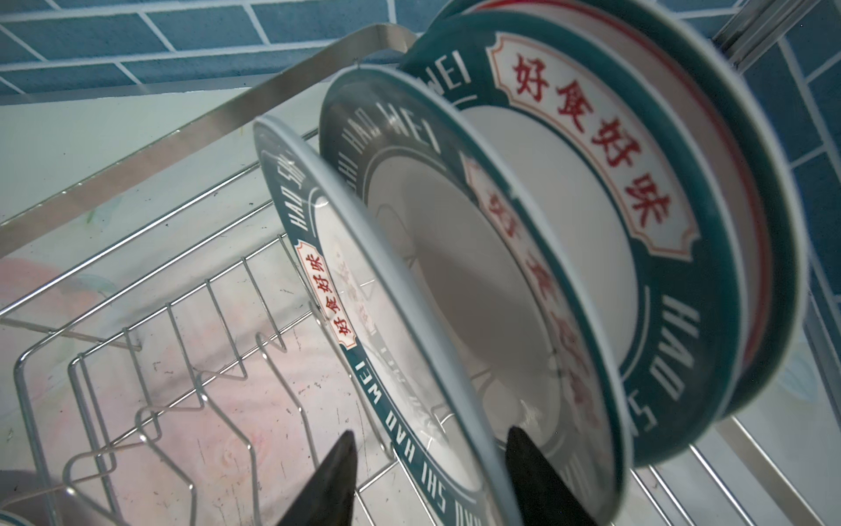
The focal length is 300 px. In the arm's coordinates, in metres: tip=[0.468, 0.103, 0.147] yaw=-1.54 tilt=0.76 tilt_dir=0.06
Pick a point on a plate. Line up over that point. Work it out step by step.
Plate: at (331, 239)
Going straight down, the gripper lands at: (429, 402)
Gap right in the image ≈ -0.044 m
Gap up in the image ≈ 0.075 m
Image right, in the arm's axes = (cos(yaw), sin(yaw)) = (cos(-1.54), sin(-1.54)) = (0.031, -1.000)
Image up, in the arm's axes = (-sin(yaw), cos(yaw)) = (1.000, 0.031)
Move = gap right × image right + gap up × image up = -0.044 × (0.031, -1.000) + 0.075 × (1.000, 0.031) = (0.074, 0.046) m
Target = tip + move = (0.468, 0.103) + (0.074, 0.046) = (0.542, 0.149) m
Distance to move = √(0.074² + 0.046²) = 0.087 m
Lined up before the move (within 0.02 m)? 0.087 ≥ 0.02, so no
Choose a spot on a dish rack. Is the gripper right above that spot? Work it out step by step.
Dish rack: at (223, 309)
Going straight down, the gripper lands at: (429, 402)
Gap right in the image ≈ -0.165 m
Gap up in the image ≈ 0.065 m
Image right, in the arm's axes = (cos(yaw), sin(yaw)) = (cos(-1.54), sin(-1.54)) = (0.031, -1.000)
Image up, in the arm's axes = (-sin(yaw), cos(yaw)) = (1.000, 0.031)
Move = gap right × image right + gap up × image up = -0.165 × (0.031, -1.000) + 0.065 × (1.000, 0.031) = (0.060, 0.167) m
Target = tip + move = (0.468, 0.103) + (0.060, 0.167) = (0.528, 0.270) m
Distance to move = √(0.060² + 0.167²) = 0.177 m
Lined up (within 0.02 m)? 0.177 ≥ 0.02, so no
